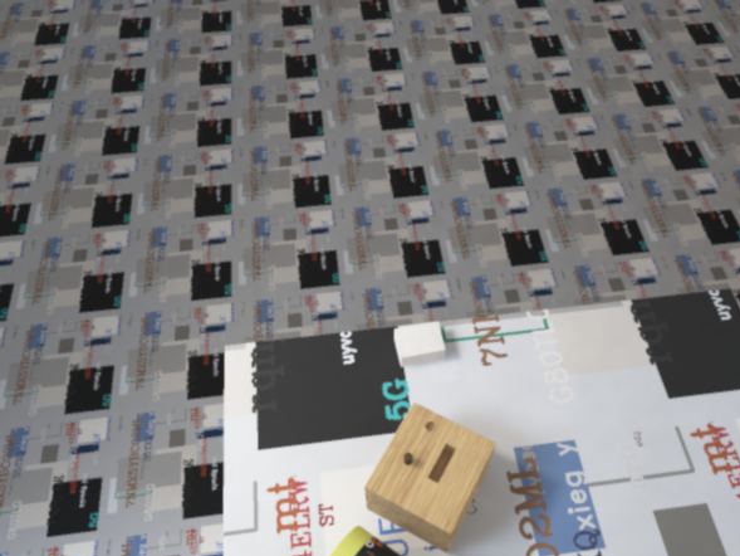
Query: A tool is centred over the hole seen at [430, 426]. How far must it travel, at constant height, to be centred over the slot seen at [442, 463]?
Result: ~3.3 cm.
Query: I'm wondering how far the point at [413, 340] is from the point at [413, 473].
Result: ~15.4 cm.
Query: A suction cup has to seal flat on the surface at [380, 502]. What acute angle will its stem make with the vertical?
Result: ~89°.
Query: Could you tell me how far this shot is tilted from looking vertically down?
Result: ~36°.
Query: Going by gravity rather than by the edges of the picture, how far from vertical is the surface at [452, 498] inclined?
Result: ~90°.
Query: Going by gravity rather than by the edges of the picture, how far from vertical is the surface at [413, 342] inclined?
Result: ~90°.
